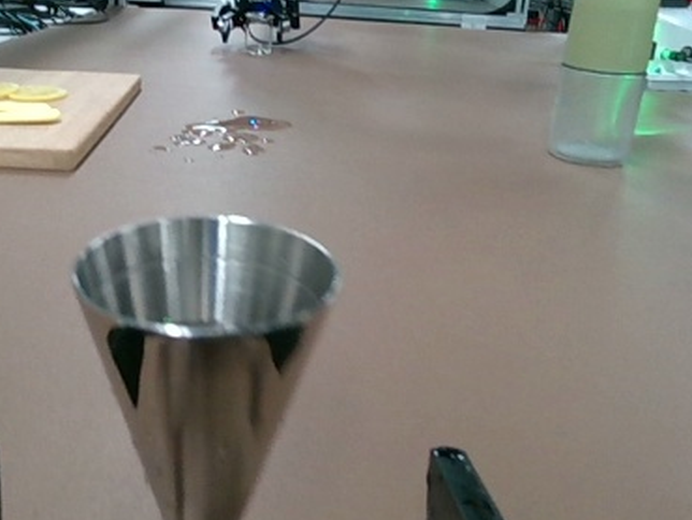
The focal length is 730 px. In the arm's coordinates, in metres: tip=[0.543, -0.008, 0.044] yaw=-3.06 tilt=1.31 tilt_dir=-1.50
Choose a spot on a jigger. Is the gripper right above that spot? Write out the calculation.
Jigger: pixel (201, 388)
Spot straight below the gripper: (217, 461)
Gap right in the picture ≈ -0.001 m
Gap up in the picture ≈ -0.036 m, after correcting for the viewing angle (in raw pixels, the point is above the landing spot)
Picture right, in the arm's axes = (cos(yaw), sin(yaw)) = (cos(-3.06), sin(-3.06)) = (-0.997, -0.082)
Picture up, in the arm's axes = (-sin(yaw), cos(yaw)) = (0.082, -0.997)
Move = gap right · picture right + gap up · picture up = -0.001 · (-0.997, -0.082) + (-0.036) · (0.082, -0.997) = (-0.002, 0.036) m
New position = tip + move = (0.543, -0.008) + (-0.002, 0.036) = (0.541, 0.028) m
Distance to move = √((-0.002)² + 0.036²) = 0.036 m
Lined up (within 0.02 m)? 0.036 ≥ 0.02, so no
